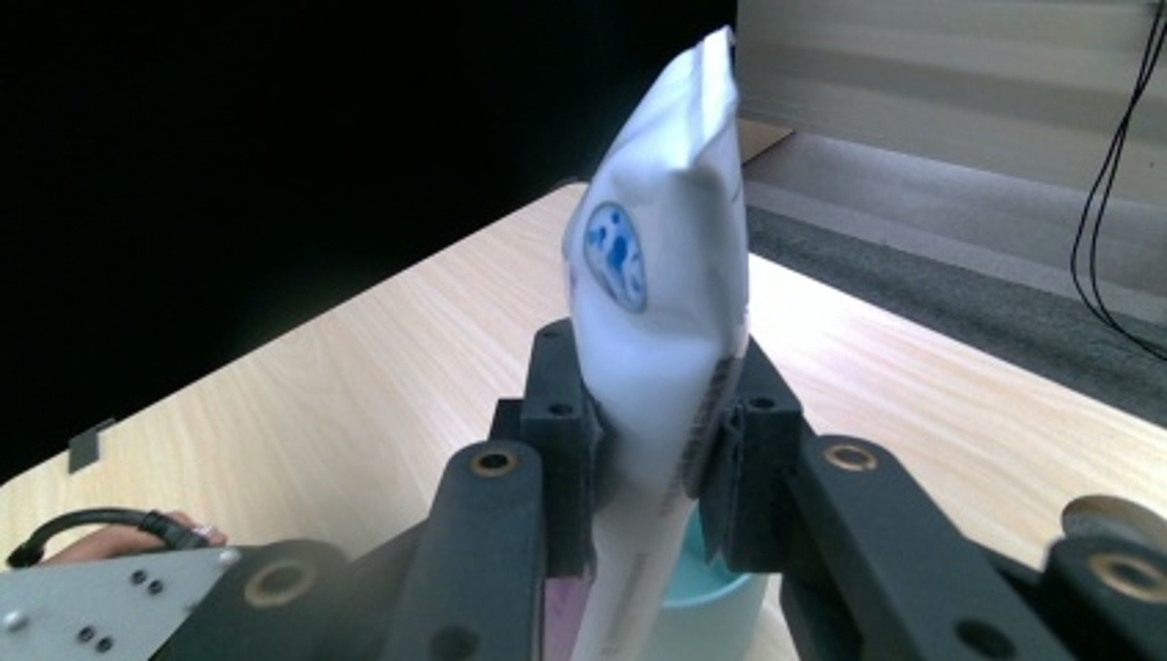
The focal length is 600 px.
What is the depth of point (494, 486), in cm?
6.6
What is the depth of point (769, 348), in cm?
43.3
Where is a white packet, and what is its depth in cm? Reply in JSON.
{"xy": [653, 240], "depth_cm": 7.0}
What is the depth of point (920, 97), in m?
1.259
